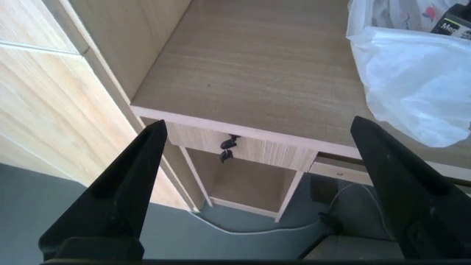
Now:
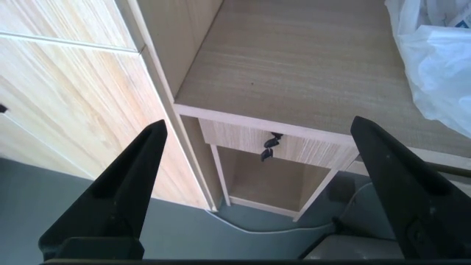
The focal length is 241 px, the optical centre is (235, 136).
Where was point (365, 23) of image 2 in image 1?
[329, 25]
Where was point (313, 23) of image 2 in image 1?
[276, 24]
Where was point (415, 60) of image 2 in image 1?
[363, 61]
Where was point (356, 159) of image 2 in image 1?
[316, 160]
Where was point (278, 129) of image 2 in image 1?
[233, 131]
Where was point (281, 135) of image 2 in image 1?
[238, 137]
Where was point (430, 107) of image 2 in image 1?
[381, 108]
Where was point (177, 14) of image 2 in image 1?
[128, 16]
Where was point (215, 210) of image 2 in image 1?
[197, 210]
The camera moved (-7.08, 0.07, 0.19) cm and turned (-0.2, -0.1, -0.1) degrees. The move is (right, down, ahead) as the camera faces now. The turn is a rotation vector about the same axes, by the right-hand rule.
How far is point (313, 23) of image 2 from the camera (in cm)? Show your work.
In image 1: (276, 24)
Lens distortion: small
Without the rotation = (276, 24) rotated by (0.2, 0.1, 0.1) degrees = (277, 23)
Parallax in x = 277 - 313 = -36 px
Pixels from centre = 277 - 235 = 42 px
Depth = (focal length * move right - pixels from centre * move ahead) / parallax = (241 * (-7.08) - 42 * 0.19) / (-36) = (-1706.28 - 7.98) / (-36) = -1714.26 / (-36) = 47.6 cm
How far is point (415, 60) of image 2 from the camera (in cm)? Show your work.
In image 1: (363, 61)
Lens distortion: small
Without the rotation = (363, 61) rotated by (0.2, 0.1, 0.1) degrees = (364, 60)
Parallax in x = 364 - 415 = -51 px
Pixels from centre = 364 - 235 = 129 px
Depth = (focal length * move right - pixels from centre * move ahead) / parallax = (241 * (-7.08) - 129 * 0.19) / (-51) = (-1706.28 - 24.51) / (-51) = -1730.79 / (-51) = 33.9 cm
